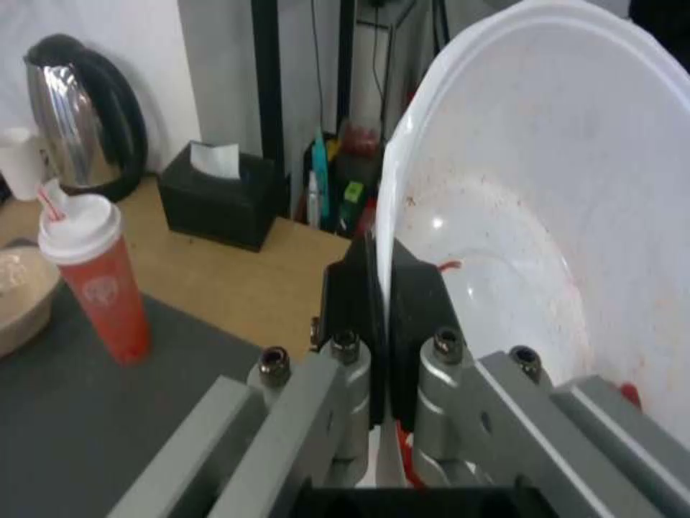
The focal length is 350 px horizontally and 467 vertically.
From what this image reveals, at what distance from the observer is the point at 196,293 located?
632 millimetres

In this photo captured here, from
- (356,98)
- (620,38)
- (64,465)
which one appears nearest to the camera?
(620,38)

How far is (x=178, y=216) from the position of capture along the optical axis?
0.69 m

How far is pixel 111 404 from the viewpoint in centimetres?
49.6

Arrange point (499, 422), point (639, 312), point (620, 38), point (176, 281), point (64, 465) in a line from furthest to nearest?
point (176, 281) → point (64, 465) → point (639, 312) → point (620, 38) → point (499, 422)

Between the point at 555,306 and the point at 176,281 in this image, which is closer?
the point at 555,306

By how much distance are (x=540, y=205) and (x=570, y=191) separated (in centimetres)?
1.6

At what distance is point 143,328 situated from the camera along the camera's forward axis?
529 millimetres

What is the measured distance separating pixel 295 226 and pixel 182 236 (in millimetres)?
235

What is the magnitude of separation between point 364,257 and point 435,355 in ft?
0.14

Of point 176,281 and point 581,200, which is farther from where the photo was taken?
point 176,281

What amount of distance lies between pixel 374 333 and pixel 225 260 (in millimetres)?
644

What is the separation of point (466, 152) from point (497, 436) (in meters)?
0.14

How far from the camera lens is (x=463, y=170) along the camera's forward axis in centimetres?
19.0

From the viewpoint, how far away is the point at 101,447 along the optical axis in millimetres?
461

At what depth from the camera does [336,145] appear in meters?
1.26

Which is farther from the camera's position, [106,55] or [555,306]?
[106,55]

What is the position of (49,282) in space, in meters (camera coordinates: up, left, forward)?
(-0.028, 0.470, 0.546)

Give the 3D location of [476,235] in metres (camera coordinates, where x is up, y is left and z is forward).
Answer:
(0.010, -0.073, 0.197)

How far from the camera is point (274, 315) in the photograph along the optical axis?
0.62 m

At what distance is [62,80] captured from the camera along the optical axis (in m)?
0.63

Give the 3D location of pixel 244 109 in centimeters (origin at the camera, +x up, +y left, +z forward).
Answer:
(26.5, 24.4, 82.8)

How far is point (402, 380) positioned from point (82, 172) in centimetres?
85.4
